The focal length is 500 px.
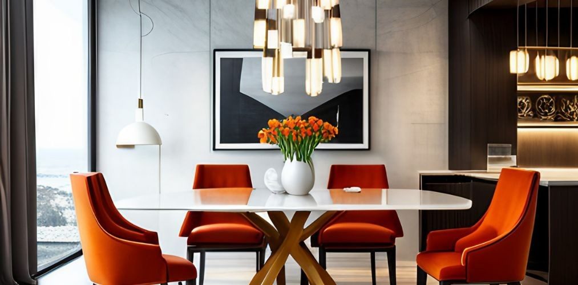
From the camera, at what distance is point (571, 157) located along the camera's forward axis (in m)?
5.80

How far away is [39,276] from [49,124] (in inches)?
50.2

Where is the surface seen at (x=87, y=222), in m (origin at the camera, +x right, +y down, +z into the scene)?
(-1.06, 0.42, 2.66)

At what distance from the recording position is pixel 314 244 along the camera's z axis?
12.3ft

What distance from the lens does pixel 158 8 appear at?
515cm

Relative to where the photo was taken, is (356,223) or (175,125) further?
(175,125)

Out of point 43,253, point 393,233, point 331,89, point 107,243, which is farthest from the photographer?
point 331,89

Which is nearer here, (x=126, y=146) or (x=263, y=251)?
(x=263, y=251)

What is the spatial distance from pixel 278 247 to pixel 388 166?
224cm

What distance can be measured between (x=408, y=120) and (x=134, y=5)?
3034 mm

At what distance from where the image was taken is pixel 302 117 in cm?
507

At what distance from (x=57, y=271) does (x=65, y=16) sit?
2304 millimetres

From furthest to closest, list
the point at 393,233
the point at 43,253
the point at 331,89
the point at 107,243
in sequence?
the point at 331,89, the point at 43,253, the point at 393,233, the point at 107,243

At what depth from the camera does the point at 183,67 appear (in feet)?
16.9

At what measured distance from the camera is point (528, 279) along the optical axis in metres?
4.28

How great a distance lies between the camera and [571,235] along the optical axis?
3.53m

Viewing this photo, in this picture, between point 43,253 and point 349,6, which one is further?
point 349,6

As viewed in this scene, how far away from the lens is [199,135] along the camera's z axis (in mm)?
5152

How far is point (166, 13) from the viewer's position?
5.15 metres

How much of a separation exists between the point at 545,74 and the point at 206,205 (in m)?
3.92

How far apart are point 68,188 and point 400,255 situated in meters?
3.28

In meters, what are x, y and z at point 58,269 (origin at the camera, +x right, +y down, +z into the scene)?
(-2.03, 1.12, 4.44)

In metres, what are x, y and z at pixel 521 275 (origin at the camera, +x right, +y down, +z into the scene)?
(1.26, 0.72, 2.73)
